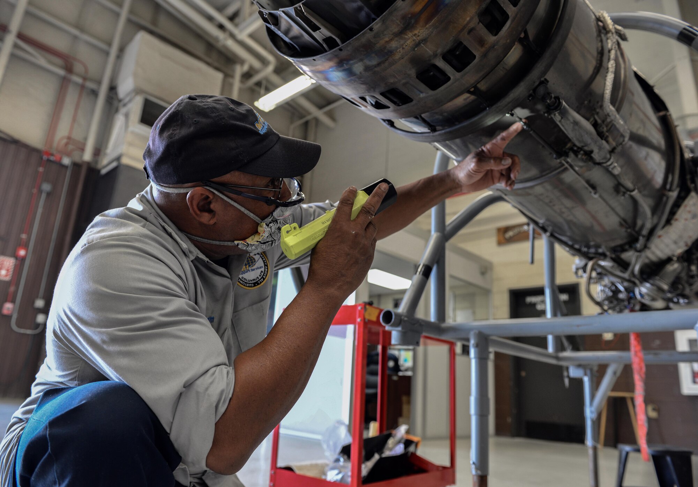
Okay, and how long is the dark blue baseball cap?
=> 10.3 in
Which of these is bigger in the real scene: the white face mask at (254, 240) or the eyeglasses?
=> the white face mask
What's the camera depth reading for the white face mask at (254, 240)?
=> 38.2 in
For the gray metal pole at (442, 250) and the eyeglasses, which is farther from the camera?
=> the gray metal pole
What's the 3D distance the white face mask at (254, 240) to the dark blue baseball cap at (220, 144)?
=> 7.2 in
